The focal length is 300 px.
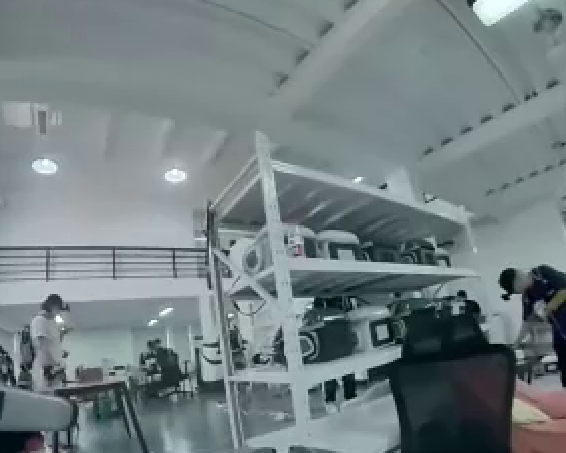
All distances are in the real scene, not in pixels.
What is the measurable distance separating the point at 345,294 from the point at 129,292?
19.627 ft

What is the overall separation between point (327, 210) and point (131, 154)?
17.593ft

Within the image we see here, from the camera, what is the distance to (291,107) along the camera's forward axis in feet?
7.431

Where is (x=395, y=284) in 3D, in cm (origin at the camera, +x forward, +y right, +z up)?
(214.8, 83.8, -41.0)

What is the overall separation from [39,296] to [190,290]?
3.501 meters

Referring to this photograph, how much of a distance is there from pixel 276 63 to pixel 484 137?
223.4 centimetres

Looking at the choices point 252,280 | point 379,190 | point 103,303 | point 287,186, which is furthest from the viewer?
point 103,303

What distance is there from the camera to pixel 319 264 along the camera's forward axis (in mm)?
1198

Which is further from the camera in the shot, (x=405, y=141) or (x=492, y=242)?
(x=492, y=242)

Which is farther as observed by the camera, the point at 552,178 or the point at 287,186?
the point at 552,178

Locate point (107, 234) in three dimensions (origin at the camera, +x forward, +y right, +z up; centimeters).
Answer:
(665.6, -411.5, -5.3)

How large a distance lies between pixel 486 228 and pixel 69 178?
8596 millimetres

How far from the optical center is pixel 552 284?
2.032 m

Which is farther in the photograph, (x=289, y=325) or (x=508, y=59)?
(x=508, y=59)

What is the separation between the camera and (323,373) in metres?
1.017

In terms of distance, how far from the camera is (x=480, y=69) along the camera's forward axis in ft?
7.149

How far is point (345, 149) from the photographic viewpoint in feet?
9.087

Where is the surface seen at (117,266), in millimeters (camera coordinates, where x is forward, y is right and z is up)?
(6608, -3886, -821)

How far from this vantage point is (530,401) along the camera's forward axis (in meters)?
1.073

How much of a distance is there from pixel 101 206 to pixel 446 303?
7.369 m

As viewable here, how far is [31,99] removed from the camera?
1.535m

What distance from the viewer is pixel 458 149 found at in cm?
310.7

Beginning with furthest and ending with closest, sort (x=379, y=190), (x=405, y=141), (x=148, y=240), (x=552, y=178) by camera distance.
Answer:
(x=148, y=240), (x=552, y=178), (x=405, y=141), (x=379, y=190)
